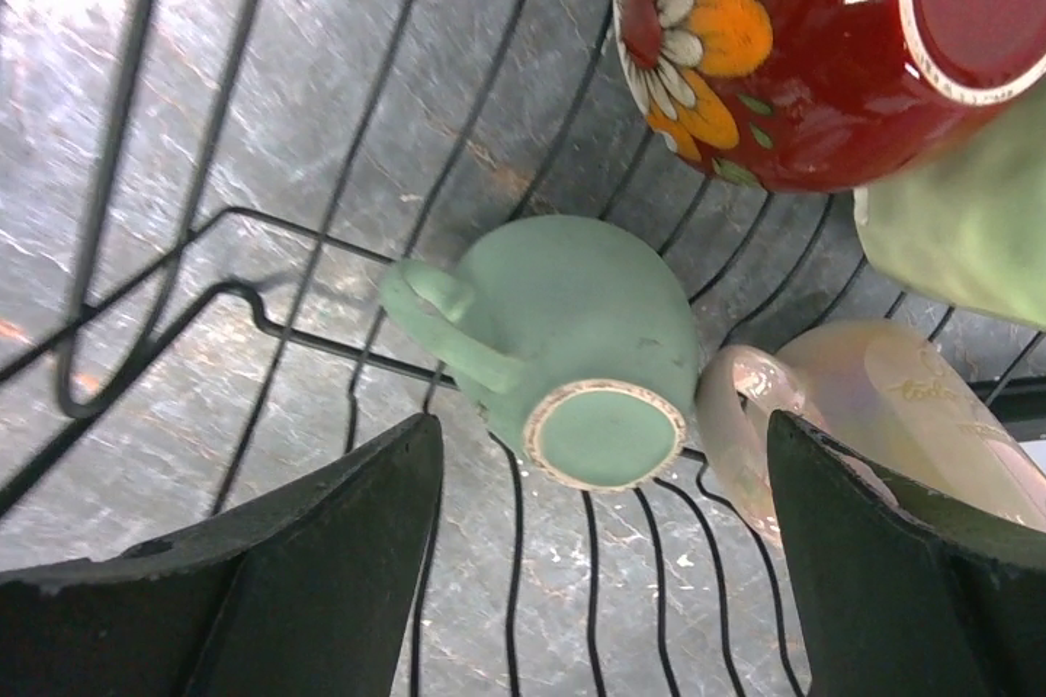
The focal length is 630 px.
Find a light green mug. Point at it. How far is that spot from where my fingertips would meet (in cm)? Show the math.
Where the fingertips would meet: pixel (600, 429), depth: about 14.9 cm
Light green mug: pixel (558, 327), depth: about 17.7 cm
Forward = object depth - fingertip depth = 17.7 - 14.9 = 2.8 cm
Right of the fingertips: about -1.2 cm
Down from the fingertips: about -2.5 cm
Straight-line distance = sqrt(forward^2 + right^2 + down^2) = sqrt(2.8^2 + (-1.2)^2 + (-2.5)^2) = 3.9 cm
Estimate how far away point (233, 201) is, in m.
0.208
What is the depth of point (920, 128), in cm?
14.5
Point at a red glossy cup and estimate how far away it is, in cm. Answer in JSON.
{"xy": [801, 93], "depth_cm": 14.3}
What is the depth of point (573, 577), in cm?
33.6
